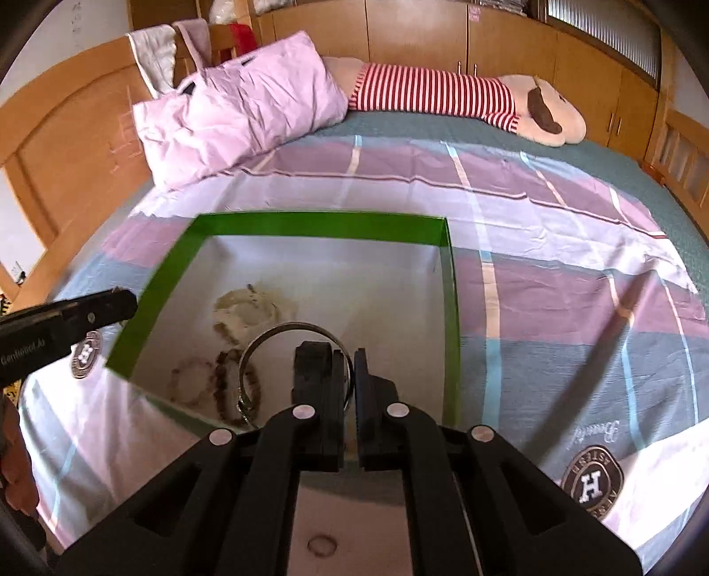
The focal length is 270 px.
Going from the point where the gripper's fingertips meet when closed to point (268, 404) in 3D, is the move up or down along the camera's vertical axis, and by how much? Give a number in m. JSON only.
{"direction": "down", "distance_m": 0.061}

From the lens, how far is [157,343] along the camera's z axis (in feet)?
0.742

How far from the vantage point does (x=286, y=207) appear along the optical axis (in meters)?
0.394

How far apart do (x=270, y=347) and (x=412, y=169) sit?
0.383m

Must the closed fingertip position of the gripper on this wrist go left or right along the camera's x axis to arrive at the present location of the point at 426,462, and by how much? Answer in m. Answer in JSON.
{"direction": "right", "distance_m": 0.018}

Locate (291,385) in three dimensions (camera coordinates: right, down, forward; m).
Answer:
(-0.050, 0.083, 0.218)

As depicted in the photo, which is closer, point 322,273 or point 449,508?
point 449,508

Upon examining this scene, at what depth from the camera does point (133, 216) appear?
1.453ft

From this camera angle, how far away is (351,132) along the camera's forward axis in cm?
59.9

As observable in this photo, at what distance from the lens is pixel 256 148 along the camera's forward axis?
0.527 m

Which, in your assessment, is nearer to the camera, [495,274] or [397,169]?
[495,274]

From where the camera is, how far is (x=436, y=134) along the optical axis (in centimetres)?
57.1

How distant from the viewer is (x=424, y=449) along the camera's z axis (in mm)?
60

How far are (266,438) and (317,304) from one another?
0.690ft

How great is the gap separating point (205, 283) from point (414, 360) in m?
0.251

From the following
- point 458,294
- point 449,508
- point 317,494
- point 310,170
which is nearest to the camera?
point 449,508

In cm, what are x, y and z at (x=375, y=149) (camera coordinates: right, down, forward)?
(5.0, -28.3, 50.5)

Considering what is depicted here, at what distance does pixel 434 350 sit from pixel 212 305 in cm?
24.0

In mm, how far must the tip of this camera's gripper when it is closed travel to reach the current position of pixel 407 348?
116

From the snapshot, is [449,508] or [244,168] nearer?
[449,508]

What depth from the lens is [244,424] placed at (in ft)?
0.638

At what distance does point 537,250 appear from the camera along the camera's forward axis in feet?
0.982

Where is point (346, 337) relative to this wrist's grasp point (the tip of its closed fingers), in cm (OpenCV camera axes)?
(-0.5, 0.8, 11.7)

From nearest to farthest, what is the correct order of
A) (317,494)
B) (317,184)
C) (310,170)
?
(317,494) < (317,184) < (310,170)

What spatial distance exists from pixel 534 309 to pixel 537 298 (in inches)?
0.69

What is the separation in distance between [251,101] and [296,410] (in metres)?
0.656

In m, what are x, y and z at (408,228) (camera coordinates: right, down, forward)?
(0.054, -0.056, 0.249)
